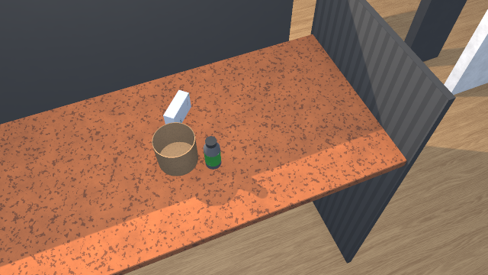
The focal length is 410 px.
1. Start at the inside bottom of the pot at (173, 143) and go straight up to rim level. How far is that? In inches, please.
About 4 in
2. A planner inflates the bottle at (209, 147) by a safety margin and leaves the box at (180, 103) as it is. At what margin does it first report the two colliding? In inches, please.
About 5 in
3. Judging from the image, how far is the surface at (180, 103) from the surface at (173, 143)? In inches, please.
About 5 in
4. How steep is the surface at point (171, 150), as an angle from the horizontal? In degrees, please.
About 0 degrees
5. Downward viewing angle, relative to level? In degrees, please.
About 55 degrees
